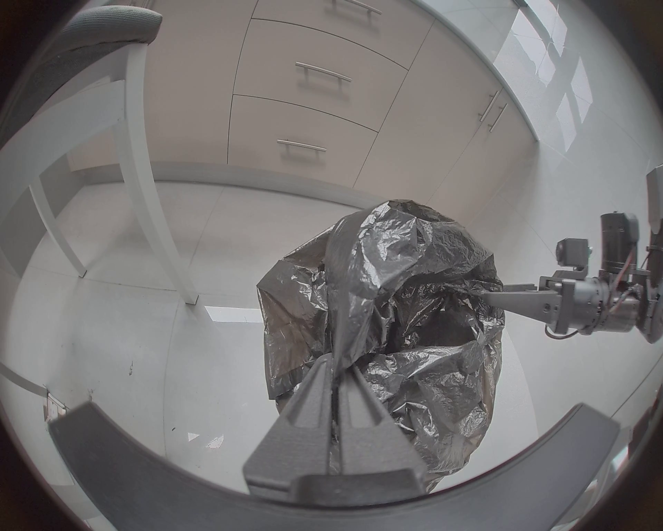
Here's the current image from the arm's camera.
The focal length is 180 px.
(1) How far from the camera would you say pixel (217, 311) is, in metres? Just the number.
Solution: 0.337
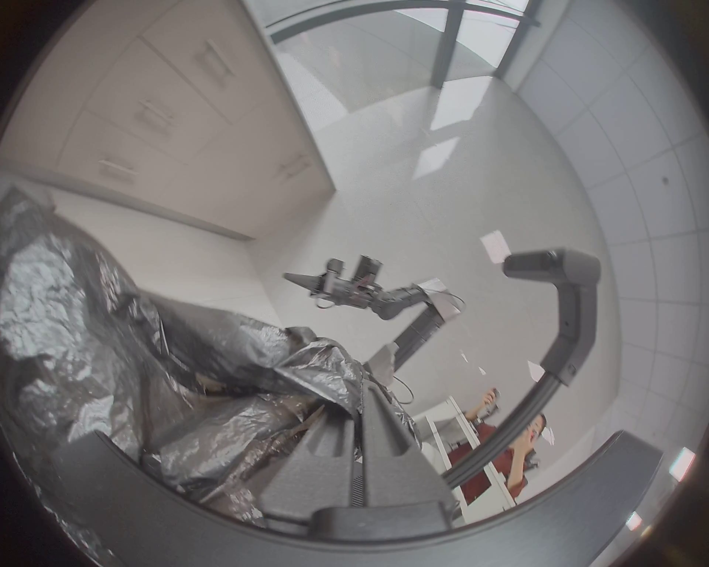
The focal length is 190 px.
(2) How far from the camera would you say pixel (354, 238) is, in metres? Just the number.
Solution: 1.217
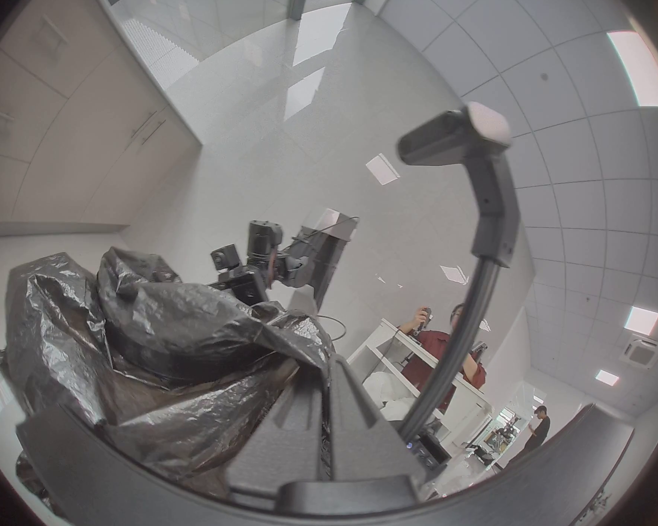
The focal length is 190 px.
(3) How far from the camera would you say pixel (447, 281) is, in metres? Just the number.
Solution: 1.528
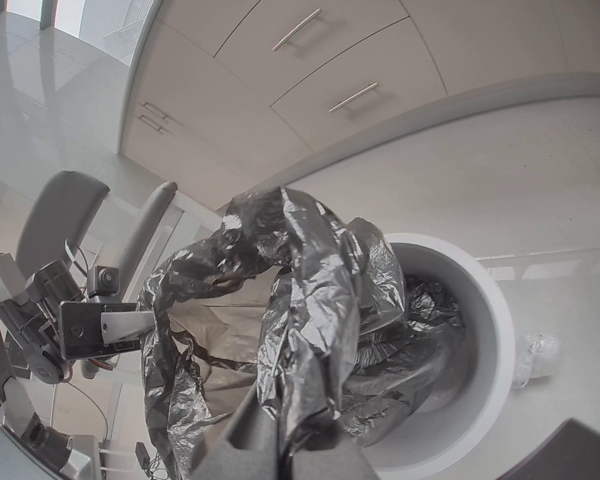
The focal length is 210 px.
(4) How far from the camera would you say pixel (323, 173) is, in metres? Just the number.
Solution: 0.850
